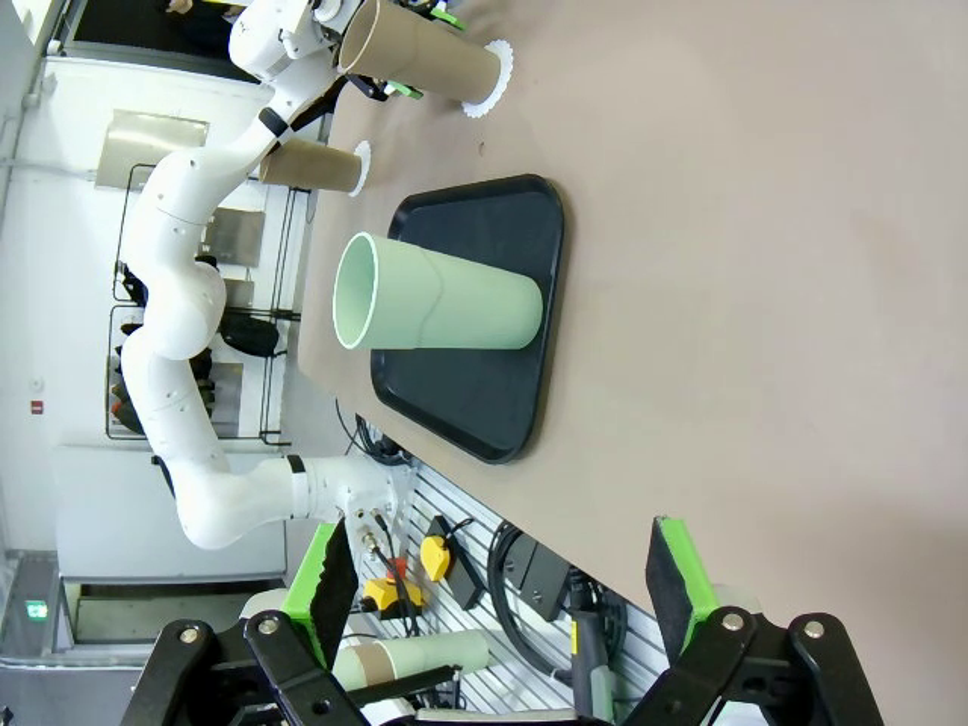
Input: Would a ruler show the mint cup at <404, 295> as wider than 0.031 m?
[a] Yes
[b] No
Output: [a] Yes
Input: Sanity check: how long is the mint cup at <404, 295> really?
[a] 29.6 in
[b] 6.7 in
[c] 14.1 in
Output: [b] 6.7 in
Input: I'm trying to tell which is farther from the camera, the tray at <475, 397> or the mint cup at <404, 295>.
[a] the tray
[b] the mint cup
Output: [a] the tray
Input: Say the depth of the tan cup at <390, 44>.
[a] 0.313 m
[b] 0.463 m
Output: [b] 0.463 m
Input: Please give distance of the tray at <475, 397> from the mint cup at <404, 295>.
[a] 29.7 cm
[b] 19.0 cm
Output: [b] 19.0 cm
